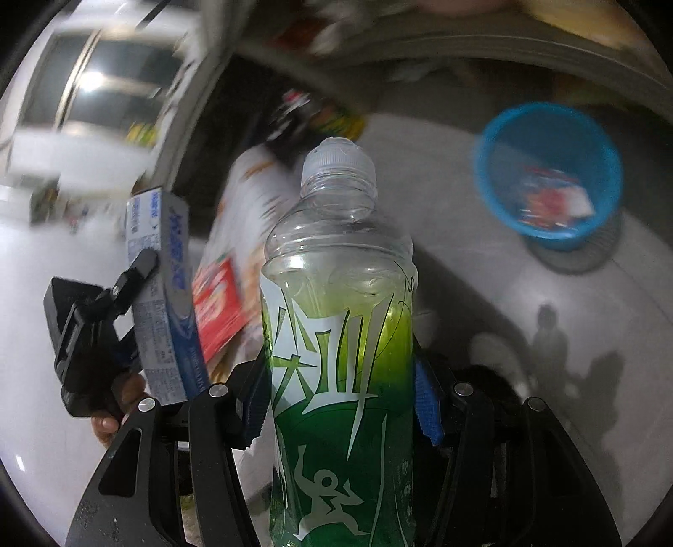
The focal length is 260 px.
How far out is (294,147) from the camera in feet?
3.712

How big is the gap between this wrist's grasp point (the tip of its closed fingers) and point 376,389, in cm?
4.4

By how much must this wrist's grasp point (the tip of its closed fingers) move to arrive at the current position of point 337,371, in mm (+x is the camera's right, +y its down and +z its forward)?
(-3, -3, -43)

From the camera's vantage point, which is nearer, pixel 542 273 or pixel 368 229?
pixel 368 229

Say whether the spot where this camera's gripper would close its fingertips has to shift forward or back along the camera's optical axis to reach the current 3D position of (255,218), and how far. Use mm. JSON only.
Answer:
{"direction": "forward", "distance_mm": 257}

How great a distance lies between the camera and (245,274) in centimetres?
36.9

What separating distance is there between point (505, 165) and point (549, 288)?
27.2cm

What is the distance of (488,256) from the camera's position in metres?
0.545

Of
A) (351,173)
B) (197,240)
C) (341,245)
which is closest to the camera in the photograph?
(341,245)

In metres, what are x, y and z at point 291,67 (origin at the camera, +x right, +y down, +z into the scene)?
(-0.198, -0.793, 0.727)

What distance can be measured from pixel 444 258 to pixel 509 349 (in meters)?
0.287

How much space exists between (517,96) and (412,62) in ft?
1.662

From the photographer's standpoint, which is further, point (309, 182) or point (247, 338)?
point (247, 338)

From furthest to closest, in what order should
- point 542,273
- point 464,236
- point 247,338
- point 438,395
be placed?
point 464,236 → point 542,273 → point 247,338 → point 438,395

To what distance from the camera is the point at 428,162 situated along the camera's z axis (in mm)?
720

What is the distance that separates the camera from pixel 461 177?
626 mm

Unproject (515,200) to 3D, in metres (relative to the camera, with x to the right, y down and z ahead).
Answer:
(0.303, -0.135, 0.370)

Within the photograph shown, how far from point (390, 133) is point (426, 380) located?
98.5 centimetres

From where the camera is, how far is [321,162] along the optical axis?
12.6 centimetres

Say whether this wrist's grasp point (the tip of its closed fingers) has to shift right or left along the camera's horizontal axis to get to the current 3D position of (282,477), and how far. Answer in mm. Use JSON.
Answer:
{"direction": "left", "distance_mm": 27}

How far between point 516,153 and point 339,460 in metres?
0.556

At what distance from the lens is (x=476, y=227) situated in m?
0.578

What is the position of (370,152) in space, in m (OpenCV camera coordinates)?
(0.105, -0.491, 0.939)

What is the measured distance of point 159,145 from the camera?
1.192m

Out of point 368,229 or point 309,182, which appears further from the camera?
point 309,182

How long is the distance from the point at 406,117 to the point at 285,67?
516 millimetres

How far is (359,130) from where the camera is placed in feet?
3.273
